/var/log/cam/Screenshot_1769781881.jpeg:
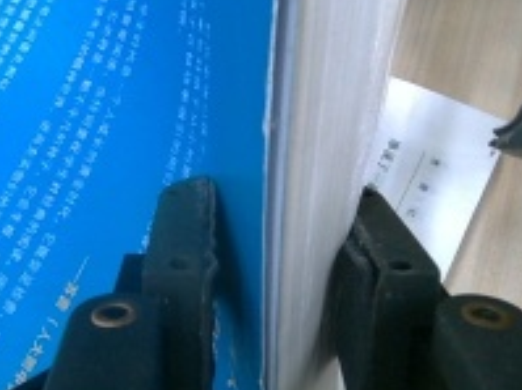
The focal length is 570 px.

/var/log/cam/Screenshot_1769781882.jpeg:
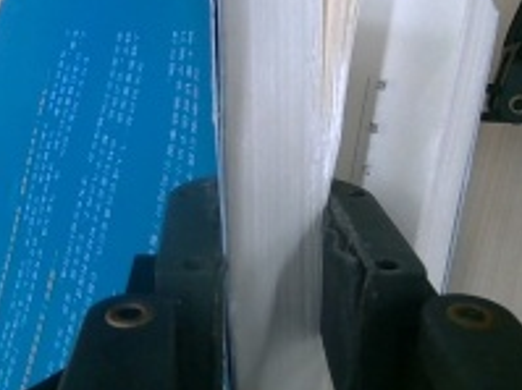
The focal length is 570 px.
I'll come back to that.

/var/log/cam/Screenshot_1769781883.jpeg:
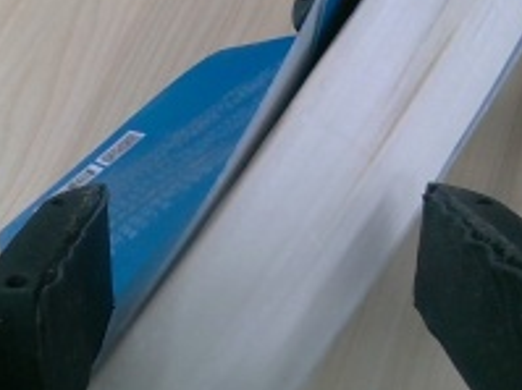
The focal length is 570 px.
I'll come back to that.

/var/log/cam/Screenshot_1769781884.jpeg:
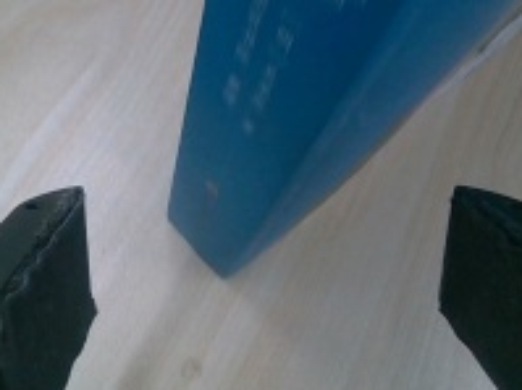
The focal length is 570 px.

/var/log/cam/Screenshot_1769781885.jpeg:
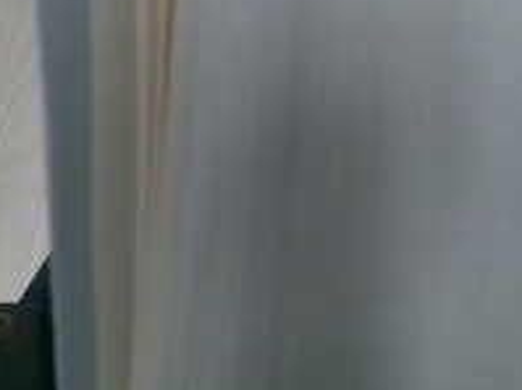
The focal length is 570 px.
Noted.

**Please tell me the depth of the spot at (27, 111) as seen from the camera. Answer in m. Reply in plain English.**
About 0.273 m.

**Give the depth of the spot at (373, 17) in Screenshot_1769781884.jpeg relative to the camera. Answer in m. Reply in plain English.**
0.075 m.

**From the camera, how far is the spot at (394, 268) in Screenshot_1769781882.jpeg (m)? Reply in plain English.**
Its depth is about 0.082 m.

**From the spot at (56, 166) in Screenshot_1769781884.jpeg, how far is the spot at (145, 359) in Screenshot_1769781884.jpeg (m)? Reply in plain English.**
About 0.067 m.

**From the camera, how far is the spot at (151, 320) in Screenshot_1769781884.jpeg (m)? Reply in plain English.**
0.166 m or so.

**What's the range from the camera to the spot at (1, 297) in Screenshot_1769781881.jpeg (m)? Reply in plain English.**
Roughly 0.173 m from the viewpoint.

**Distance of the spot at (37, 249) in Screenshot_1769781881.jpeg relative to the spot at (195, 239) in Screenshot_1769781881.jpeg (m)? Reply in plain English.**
I'd say 0.110 m.

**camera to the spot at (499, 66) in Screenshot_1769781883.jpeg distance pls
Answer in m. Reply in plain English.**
It's about 0.130 m away.

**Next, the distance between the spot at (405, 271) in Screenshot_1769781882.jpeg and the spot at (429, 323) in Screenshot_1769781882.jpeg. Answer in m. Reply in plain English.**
approx 0.009 m

